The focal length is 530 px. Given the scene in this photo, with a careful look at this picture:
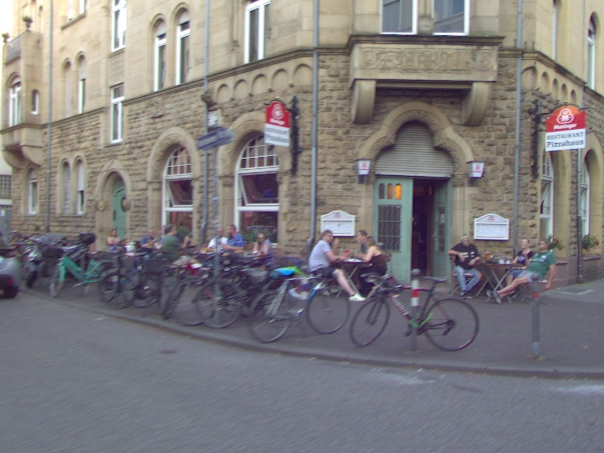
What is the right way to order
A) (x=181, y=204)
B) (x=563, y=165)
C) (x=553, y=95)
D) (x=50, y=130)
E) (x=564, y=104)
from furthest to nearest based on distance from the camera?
(x=50, y=130)
(x=181, y=204)
(x=563, y=165)
(x=553, y=95)
(x=564, y=104)

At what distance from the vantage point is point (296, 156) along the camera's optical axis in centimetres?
1227

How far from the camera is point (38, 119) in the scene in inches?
864

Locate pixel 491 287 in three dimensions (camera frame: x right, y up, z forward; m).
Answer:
(3.71, -1.15, 10.72)

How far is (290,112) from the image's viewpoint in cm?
1248

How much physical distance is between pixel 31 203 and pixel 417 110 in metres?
19.2

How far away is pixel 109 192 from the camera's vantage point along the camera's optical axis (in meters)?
18.7

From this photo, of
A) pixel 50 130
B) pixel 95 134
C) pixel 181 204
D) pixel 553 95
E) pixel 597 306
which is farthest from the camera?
pixel 50 130

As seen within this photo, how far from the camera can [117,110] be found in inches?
744

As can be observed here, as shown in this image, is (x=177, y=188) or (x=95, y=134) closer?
(x=177, y=188)

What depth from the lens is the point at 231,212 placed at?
1411 cm

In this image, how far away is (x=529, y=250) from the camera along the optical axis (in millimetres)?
11349

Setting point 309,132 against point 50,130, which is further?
point 50,130

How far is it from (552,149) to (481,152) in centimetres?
341

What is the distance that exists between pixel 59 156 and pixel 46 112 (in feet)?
7.08

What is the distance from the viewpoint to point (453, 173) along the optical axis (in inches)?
487

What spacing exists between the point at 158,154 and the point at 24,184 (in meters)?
11.2

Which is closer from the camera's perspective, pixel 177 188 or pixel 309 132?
pixel 309 132

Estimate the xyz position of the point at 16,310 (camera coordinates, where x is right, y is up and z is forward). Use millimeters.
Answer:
(-5122, -1441, 9223)

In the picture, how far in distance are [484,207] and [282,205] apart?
15.0 feet

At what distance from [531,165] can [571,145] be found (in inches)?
34.7

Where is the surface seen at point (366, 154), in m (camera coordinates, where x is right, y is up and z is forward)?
(1.44, 1.58, 12.07)

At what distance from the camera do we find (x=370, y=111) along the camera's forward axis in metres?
11.7
